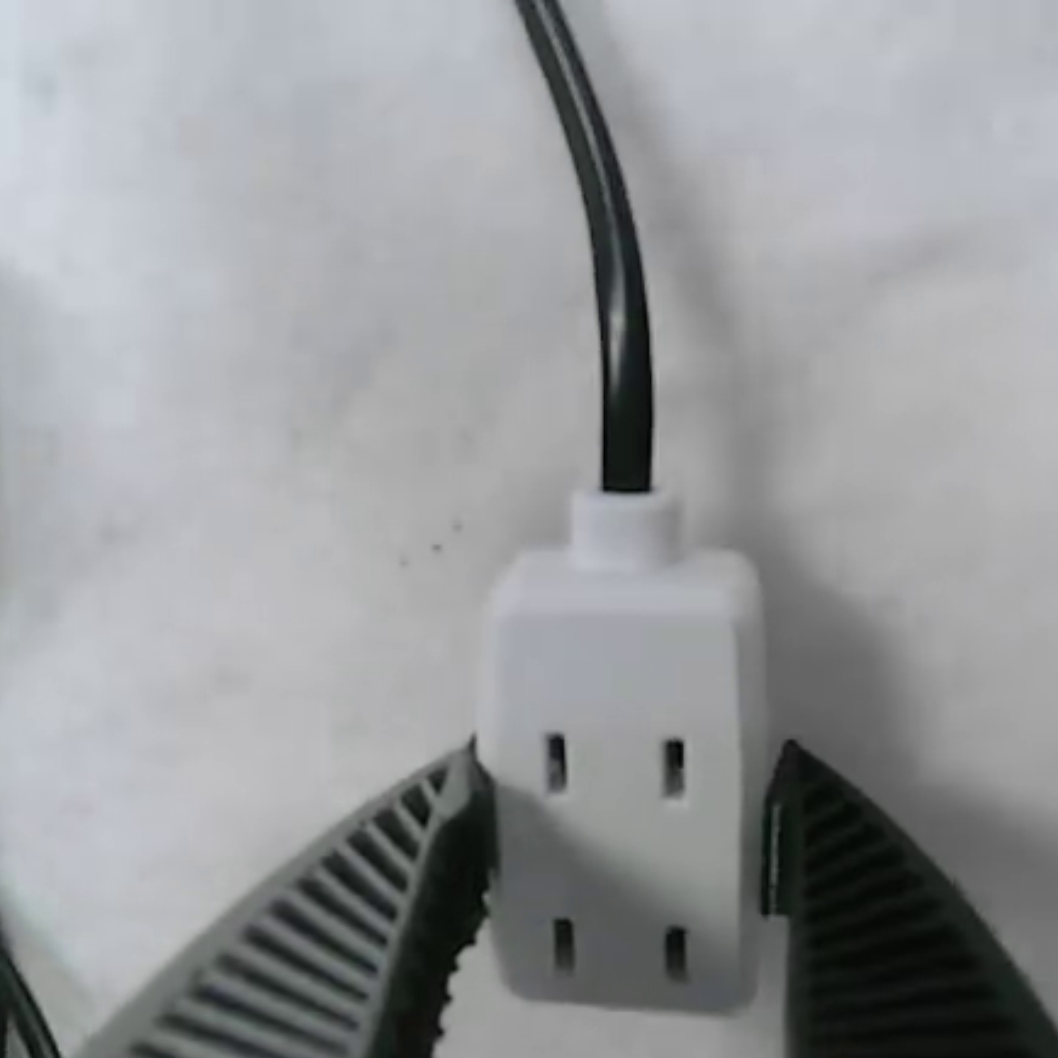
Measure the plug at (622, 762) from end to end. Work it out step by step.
Actual size ≈ 5.4 cm
Endpoints: (622, 494), (622, 1005)
Apparent size = 1005 - 494 = 511 px
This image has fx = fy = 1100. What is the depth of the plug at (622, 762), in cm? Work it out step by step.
Distance from the camera = focal length * actual size / apparent size = 1100 * 5.4 / 511 = 11.6 cm
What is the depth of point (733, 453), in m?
0.12
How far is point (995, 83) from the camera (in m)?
0.11
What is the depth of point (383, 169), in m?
0.12
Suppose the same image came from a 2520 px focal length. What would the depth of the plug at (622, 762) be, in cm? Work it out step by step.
Distance from the camera = focal length * actual size / apparent size = 2520 * 5.4 / 511 = 26.6 cm
